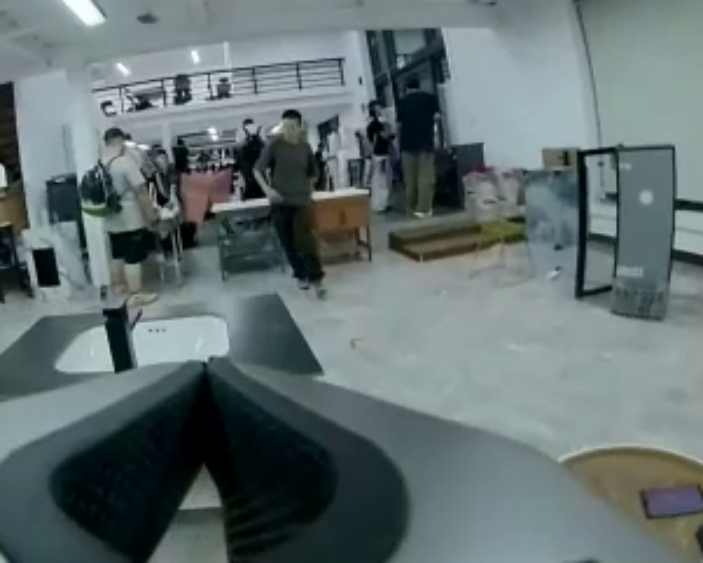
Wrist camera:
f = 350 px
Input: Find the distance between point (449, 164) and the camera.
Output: Close to 193.5 in.
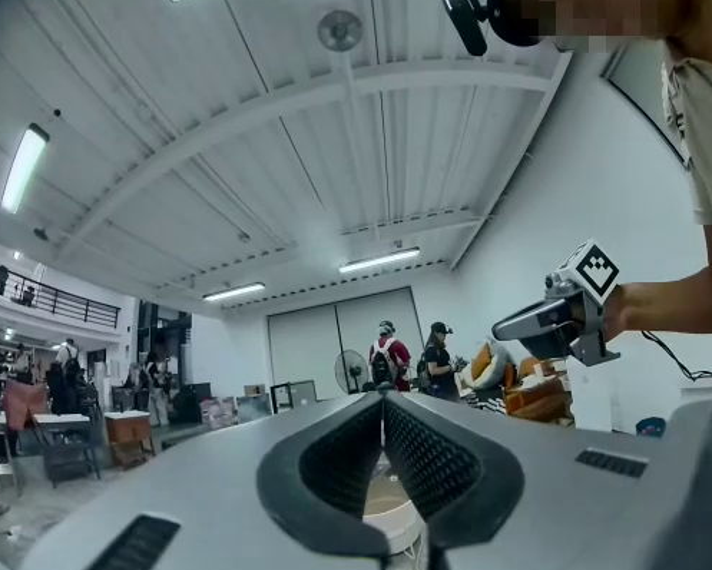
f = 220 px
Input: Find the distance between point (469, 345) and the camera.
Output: Close to 136.7 in.
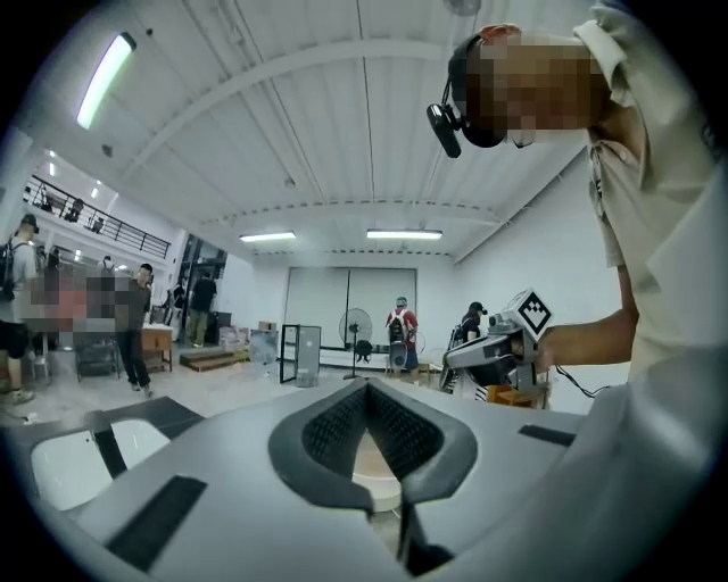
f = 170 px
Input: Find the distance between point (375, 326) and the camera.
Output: Close to 164.4 in.
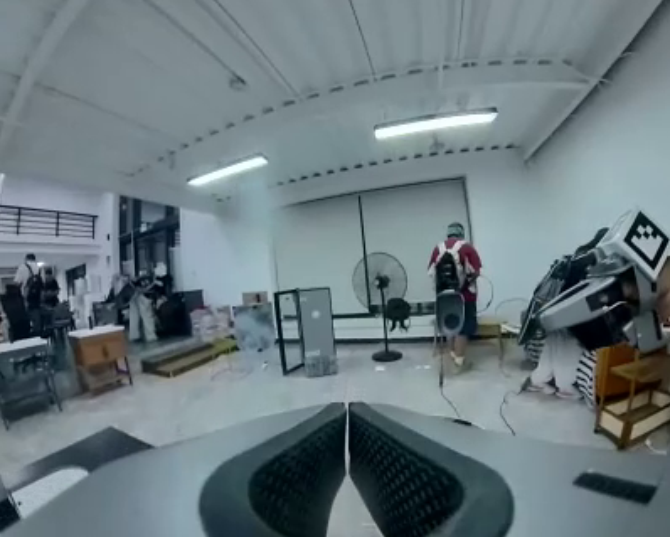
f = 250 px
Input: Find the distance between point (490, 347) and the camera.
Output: Close to 122.8 in.
